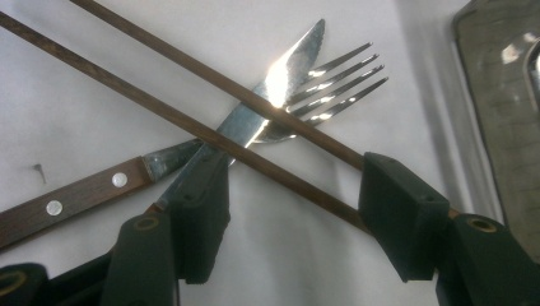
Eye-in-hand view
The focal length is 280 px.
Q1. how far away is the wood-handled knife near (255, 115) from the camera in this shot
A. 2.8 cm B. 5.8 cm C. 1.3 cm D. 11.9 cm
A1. D

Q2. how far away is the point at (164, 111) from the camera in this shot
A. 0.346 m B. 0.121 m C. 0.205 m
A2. B

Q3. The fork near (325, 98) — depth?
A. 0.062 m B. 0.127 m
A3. B

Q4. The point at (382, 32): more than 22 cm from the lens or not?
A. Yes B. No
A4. B

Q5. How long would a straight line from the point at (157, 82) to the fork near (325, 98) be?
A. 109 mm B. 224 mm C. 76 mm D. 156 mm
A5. C

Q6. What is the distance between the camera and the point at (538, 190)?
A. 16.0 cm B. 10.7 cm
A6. B

